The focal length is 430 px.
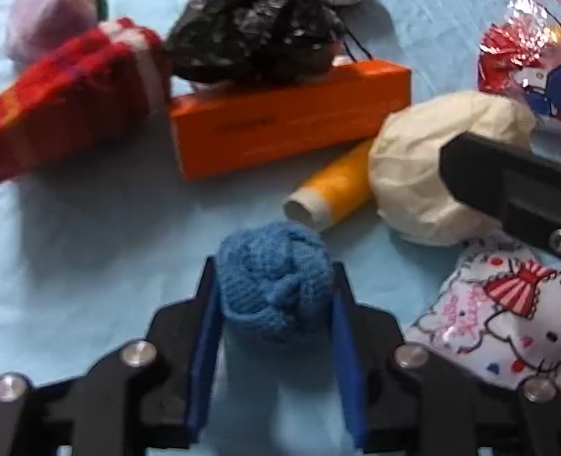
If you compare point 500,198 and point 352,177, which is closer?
point 500,198

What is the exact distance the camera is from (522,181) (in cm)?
8.2

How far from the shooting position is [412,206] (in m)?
0.127

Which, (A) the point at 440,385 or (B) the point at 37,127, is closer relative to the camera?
(A) the point at 440,385

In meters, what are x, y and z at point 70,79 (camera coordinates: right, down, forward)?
(-0.062, -0.042, 0.110)

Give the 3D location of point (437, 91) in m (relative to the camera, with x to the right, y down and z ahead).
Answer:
(0.078, -0.065, 0.193)

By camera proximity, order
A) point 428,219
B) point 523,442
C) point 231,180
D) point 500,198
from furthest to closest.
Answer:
point 231,180, point 428,219, point 500,198, point 523,442

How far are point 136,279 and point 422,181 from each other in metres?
0.093

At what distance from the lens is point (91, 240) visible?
0.135 m

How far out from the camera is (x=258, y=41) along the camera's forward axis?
12.2 cm

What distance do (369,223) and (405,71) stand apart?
0.059 metres

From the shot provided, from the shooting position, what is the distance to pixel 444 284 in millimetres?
127

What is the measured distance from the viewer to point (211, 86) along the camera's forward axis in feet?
0.449

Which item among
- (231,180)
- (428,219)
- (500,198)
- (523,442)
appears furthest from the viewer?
(231,180)

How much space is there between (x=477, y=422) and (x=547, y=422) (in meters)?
0.013

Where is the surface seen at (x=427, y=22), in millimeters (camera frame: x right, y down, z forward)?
(88, -119, 223)

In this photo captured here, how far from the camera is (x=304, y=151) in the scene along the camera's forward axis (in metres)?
0.162

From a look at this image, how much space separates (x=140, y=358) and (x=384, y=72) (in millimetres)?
127

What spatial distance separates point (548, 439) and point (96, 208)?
14.5 cm

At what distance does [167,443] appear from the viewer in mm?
71

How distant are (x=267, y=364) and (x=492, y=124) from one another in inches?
3.79

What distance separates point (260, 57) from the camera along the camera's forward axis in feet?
0.413

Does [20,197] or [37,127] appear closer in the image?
[37,127]
